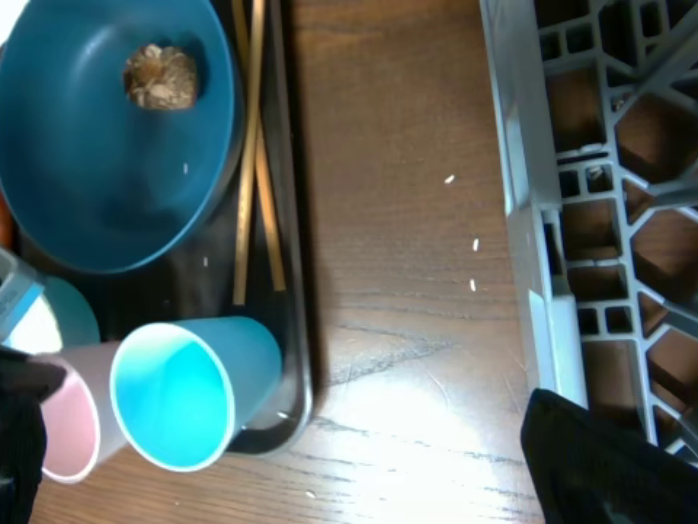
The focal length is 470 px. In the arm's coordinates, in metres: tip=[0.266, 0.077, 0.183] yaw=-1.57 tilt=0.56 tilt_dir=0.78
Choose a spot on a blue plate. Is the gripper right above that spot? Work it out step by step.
Blue plate: at (115, 169)
Going straight down, the gripper lands at: (421, 308)
Gap right in the image ~ -0.221 m
Gap up in the image ~ 0.090 m
Image right, in the arm's axes = (cos(yaw), sin(yaw)) = (cos(-1.57), sin(-1.57)) = (0.001, -1.000)
Image up, in the arm's axes = (-sin(yaw), cos(yaw)) = (1.000, 0.001)
Move = gap right * image right + gap up * image up = -0.221 * (0.001, -1.000) + 0.090 * (1.000, 0.001) = (0.090, 0.221) m
Goal = tip + move = (0.266, 0.077) + (0.090, 0.221) = (0.356, 0.298) m
Length of the move = sqrt(0.090**2 + 0.221**2) = 0.239 m
Lined up (within 0.02 m)? 0.239 >= 0.02, so no
